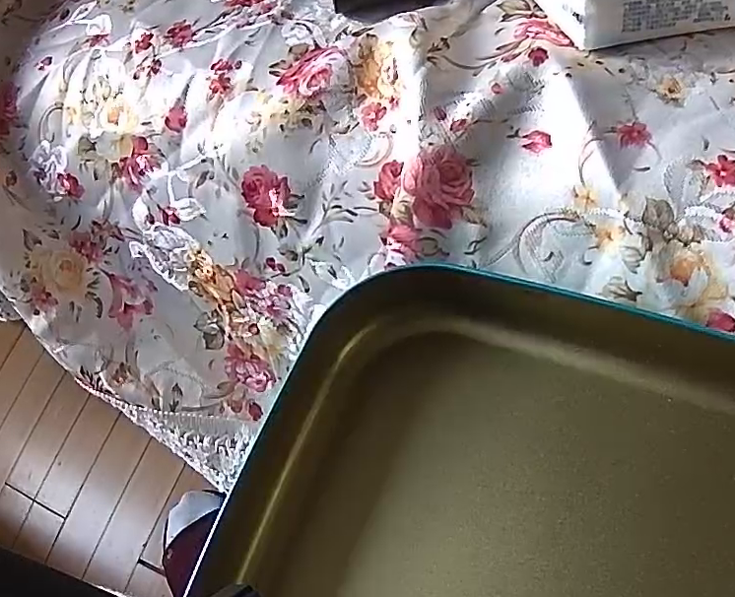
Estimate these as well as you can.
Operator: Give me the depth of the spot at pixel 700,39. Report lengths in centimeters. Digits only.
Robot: 23.7
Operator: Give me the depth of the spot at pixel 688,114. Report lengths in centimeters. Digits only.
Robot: 22.0
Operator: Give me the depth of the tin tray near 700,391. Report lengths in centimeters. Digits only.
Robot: 22.0
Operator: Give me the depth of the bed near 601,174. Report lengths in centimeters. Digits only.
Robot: 22.1
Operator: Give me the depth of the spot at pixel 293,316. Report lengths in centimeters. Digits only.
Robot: 30.6
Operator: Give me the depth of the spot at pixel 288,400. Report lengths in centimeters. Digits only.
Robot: 23.1
